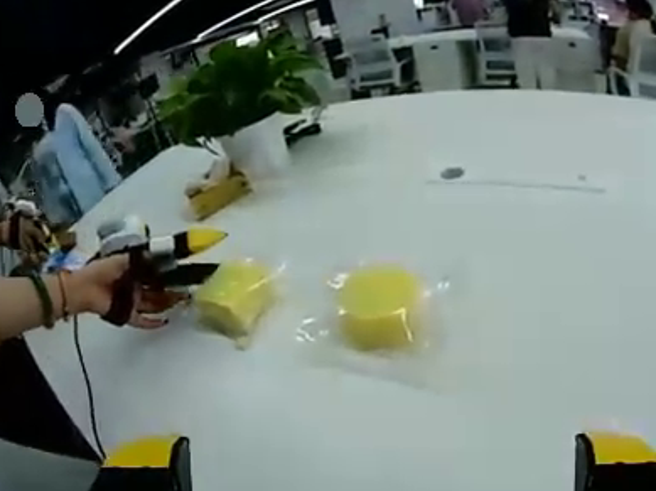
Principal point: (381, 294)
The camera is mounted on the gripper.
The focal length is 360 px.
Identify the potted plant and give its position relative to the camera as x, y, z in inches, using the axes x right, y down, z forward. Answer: [-11.3, -13.9, 22.6]
